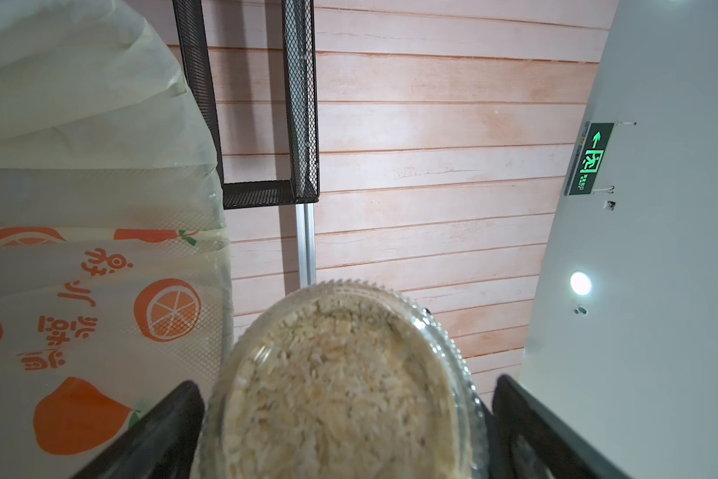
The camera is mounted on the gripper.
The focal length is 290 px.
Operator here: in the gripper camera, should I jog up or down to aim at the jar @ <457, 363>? Up.
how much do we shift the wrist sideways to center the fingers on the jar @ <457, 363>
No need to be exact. 1 inch to the right.
